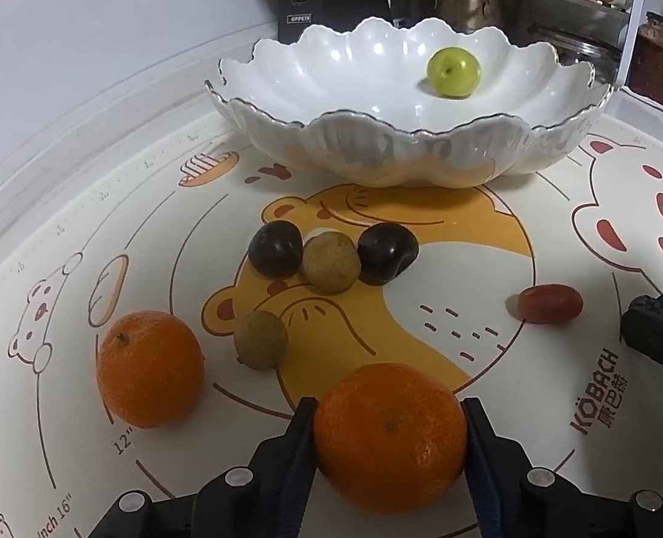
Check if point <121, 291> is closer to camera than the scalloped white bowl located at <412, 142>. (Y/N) N
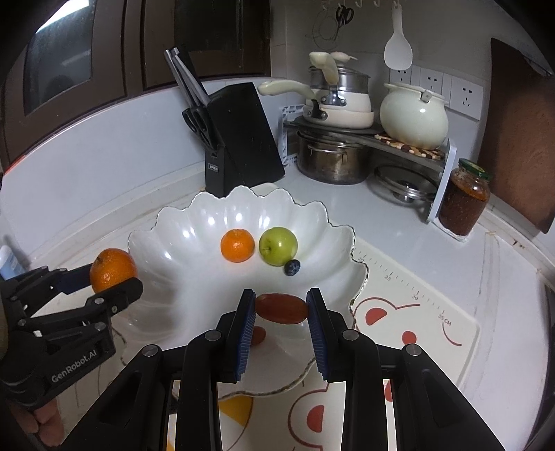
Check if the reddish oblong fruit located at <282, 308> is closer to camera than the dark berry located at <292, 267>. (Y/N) Y
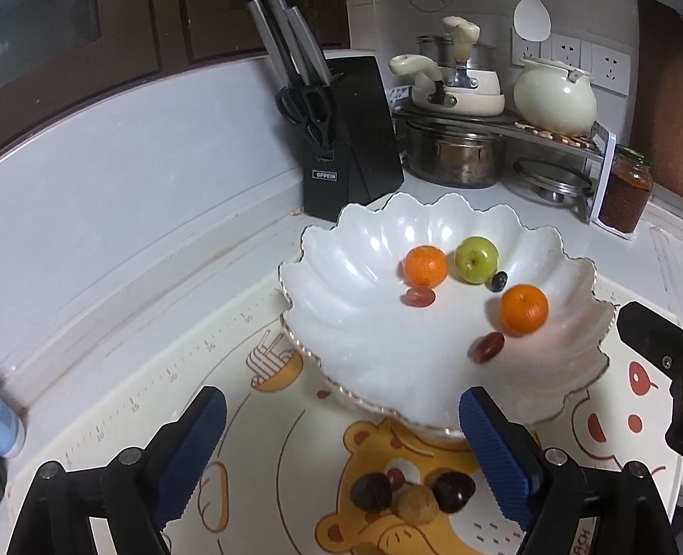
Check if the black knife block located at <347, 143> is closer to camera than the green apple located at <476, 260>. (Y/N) N
